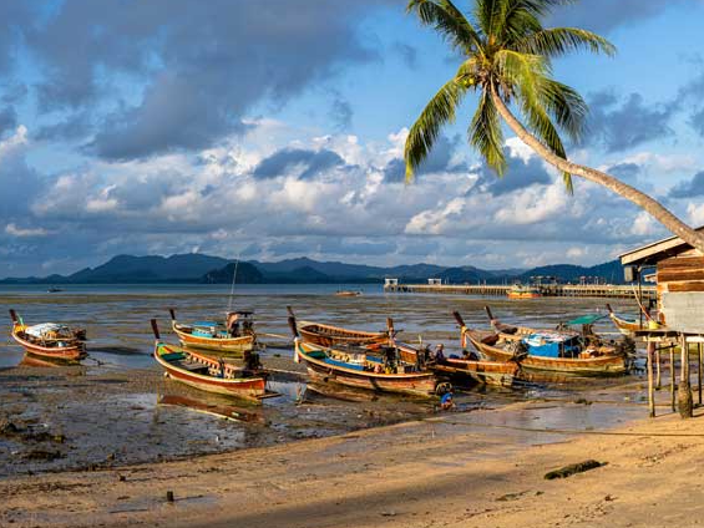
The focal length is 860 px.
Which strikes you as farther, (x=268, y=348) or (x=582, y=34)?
(x=268, y=348)

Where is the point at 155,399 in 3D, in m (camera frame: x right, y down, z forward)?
(-6.98, 4.87, 32.10)

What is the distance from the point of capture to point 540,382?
117 feet

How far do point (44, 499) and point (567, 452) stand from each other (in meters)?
10.7

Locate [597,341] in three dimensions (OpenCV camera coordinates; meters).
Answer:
(11.60, 3.70, 39.48)

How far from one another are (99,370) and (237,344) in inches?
251

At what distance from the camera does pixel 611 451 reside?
57.5ft

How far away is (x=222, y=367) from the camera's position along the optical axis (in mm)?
31898

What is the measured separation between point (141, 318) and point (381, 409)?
53.3 metres

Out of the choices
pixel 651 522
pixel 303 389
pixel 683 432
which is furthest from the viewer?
pixel 303 389

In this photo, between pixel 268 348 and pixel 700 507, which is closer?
pixel 700 507

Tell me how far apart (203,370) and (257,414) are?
15.9 feet

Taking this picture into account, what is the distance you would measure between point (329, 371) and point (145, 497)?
1607 cm

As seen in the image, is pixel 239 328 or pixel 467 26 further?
pixel 239 328

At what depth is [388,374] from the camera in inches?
1229

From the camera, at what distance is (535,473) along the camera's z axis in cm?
1667

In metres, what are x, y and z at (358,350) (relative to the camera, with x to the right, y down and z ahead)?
(0.33, 3.81, 38.00)

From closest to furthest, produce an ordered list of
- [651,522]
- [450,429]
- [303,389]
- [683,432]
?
[651,522] < [683,432] < [450,429] < [303,389]

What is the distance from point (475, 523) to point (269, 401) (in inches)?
754

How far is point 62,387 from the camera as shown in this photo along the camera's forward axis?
3512 cm

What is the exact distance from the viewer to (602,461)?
16.5 meters

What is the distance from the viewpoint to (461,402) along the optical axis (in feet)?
102

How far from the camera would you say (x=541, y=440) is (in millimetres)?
21750
